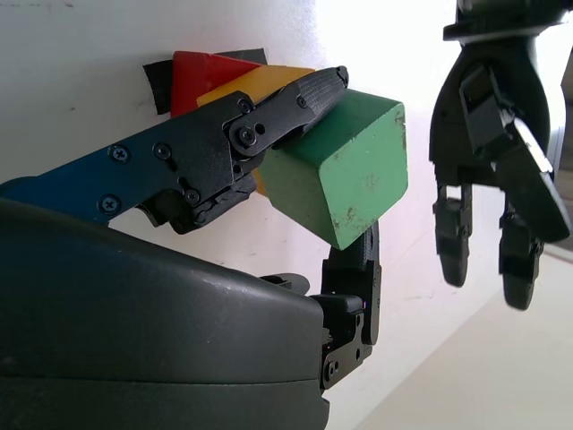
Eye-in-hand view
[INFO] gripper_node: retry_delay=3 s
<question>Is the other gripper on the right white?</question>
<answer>No, the gripper on the right is black.</answer>
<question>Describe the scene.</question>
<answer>A black robotic gripper has its fingers around a green block, with a yellow piece and a red piece partly hidden behind it. A second black gripper is visible on the right. The surface below is pale.</answer>
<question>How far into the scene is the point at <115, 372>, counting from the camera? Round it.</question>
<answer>Roughly 5 cm</answer>
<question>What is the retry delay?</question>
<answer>The retry delay is 3 s.</answer>
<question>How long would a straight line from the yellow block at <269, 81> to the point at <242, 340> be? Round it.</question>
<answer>Roughly 14 cm</answer>
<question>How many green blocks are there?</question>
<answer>One green block.</answer>
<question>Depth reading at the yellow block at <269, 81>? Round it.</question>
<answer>Roughly 17 cm</answer>
